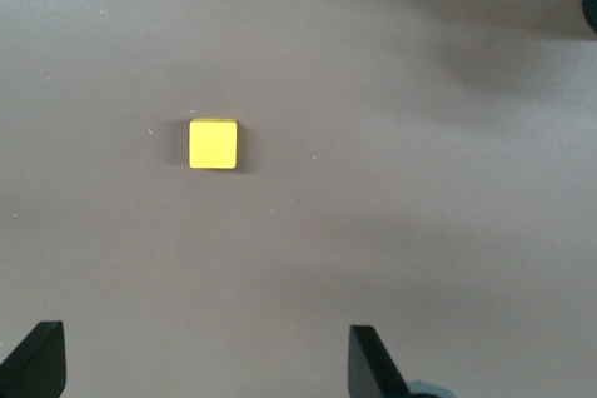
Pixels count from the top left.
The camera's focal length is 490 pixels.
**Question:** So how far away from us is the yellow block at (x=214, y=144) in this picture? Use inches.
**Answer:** Roughly 20.1 in.

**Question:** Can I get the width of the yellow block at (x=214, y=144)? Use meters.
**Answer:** Roughly 0.051 m.

